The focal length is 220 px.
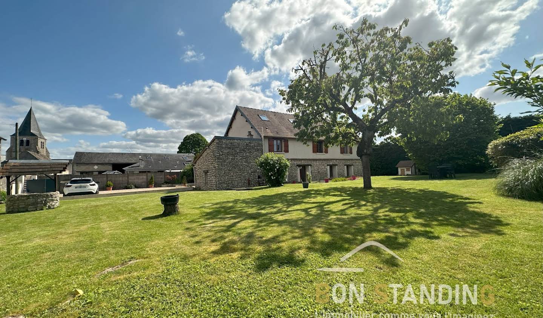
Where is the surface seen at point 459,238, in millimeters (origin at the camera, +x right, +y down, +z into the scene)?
(3406, 1449, 3957)

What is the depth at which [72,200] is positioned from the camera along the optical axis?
43.5ft

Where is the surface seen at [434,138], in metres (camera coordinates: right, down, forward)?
(8.85, -1.12, 11.83)

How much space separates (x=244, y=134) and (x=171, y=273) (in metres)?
19.6

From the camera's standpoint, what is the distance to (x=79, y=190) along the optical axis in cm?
1731

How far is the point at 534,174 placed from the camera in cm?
716

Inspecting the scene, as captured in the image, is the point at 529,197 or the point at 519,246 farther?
the point at 529,197

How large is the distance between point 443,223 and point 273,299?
473cm

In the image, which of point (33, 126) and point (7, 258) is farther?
point (33, 126)

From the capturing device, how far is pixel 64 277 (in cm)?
303

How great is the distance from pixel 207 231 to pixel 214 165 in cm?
1304

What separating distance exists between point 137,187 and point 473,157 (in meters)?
34.3

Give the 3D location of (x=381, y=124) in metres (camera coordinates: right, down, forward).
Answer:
(6.35, -2.01, 12.62)

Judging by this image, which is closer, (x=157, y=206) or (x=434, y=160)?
(x=157, y=206)

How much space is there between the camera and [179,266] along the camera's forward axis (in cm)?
323

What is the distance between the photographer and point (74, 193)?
1753 cm

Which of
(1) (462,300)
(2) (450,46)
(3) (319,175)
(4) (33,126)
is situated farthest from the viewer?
(4) (33,126)

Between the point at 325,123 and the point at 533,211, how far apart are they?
9759 mm

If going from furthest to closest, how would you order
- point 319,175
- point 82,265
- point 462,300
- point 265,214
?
point 319,175 > point 265,214 > point 82,265 > point 462,300

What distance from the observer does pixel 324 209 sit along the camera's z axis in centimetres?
732

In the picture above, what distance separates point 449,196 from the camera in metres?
8.44

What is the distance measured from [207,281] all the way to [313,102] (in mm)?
11549

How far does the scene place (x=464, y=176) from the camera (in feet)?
54.5
